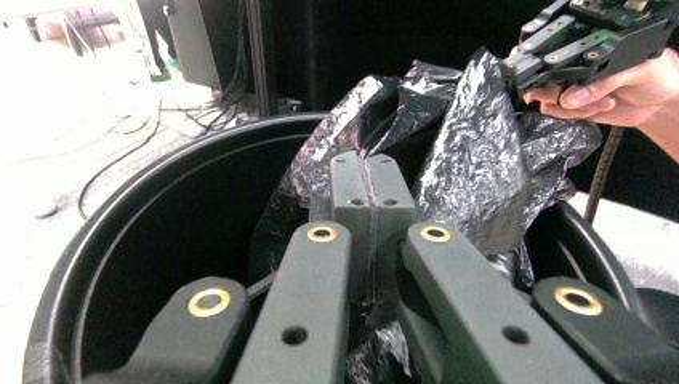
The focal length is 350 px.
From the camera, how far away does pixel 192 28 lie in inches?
69.85

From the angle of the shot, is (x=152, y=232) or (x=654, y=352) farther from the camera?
(x=152, y=232)

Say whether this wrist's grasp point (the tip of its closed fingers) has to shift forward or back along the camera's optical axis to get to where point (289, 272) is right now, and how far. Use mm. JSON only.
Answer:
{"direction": "back", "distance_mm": 41}

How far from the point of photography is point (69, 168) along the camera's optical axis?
64.90 inches

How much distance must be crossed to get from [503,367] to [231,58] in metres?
2.002

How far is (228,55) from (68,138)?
97.2 cm

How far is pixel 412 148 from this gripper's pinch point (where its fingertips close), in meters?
0.059

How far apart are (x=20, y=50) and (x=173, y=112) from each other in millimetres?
1834

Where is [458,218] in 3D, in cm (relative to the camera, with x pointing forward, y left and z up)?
(13.6, -4.7, -1.0)

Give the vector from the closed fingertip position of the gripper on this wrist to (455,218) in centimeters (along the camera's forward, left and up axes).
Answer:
(2.8, -4.1, -1.5)

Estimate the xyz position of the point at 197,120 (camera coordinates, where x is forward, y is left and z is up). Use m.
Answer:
(1.972, 0.805, 0.404)

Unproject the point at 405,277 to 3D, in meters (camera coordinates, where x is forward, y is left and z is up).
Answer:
(0.081, -0.016, -0.020)

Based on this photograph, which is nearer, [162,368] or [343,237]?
[162,368]

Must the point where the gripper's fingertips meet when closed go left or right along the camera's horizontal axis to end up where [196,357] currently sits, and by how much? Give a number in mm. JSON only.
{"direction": "left", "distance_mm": 25}

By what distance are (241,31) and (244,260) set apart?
5.559 feet

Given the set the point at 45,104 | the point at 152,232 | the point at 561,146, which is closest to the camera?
the point at 561,146

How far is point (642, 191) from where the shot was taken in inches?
55.07

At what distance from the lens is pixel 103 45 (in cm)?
222.2

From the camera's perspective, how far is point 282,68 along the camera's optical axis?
1.781 m

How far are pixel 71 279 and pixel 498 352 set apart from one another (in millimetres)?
163

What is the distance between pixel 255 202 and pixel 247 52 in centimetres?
170.8

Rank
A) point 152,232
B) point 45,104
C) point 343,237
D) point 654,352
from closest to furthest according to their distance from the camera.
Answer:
point 654,352 < point 343,237 < point 152,232 < point 45,104

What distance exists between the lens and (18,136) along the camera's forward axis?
1825 millimetres

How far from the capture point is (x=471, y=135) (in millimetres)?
150

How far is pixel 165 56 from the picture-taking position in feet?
7.337

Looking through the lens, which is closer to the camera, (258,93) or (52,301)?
(52,301)

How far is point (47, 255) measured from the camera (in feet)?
4.121
